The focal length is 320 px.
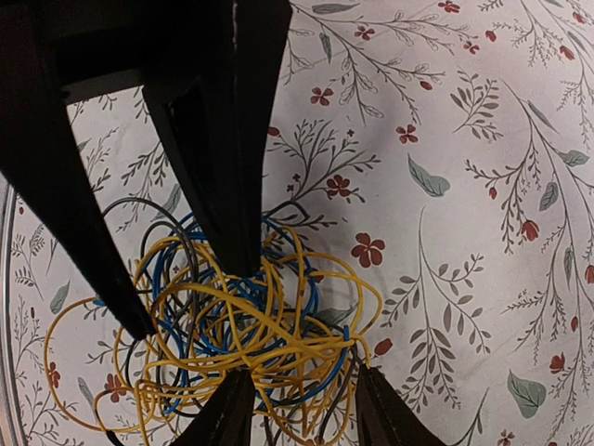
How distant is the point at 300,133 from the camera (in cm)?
17.2

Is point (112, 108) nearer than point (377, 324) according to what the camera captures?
No

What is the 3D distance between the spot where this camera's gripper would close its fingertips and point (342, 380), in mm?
53

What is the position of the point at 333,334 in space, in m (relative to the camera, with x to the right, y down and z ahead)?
(0.016, 0.053, 0.140)

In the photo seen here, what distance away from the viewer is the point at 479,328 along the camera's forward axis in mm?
134

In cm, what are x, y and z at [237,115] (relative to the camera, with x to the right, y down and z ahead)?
(-1.4, -2.4, 6.8)

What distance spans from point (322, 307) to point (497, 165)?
123 mm

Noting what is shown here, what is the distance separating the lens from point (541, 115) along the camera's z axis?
155 mm

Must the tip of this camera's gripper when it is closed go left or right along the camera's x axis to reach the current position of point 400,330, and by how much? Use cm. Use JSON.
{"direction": "right", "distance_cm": 4.8}

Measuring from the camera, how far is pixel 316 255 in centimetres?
15.1

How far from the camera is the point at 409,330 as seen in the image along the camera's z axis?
14.0cm

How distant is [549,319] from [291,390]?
141mm

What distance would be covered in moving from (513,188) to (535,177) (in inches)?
0.73

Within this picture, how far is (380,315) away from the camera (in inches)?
5.66

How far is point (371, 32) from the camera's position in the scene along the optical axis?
0.607ft

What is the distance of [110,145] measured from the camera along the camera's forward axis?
0.192m

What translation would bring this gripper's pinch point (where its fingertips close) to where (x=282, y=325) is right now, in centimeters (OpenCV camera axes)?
(-0.9, -0.4, 4.9)

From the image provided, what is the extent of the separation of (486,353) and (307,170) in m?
0.134

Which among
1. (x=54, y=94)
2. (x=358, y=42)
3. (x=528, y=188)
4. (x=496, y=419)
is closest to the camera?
(x=54, y=94)

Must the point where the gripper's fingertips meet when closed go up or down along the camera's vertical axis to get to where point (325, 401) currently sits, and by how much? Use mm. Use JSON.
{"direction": "down", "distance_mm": 35}

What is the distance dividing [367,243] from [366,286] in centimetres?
2.1

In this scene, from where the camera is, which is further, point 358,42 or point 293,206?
point 358,42

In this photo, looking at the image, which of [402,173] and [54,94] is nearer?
[54,94]

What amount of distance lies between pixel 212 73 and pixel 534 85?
212mm

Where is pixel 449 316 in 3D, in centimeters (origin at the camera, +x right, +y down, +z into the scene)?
(7.4, 4.7, 13.8)

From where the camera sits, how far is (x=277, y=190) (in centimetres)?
16.6

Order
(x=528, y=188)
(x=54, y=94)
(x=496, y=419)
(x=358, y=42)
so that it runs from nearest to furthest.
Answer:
(x=54, y=94), (x=496, y=419), (x=528, y=188), (x=358, y=42)
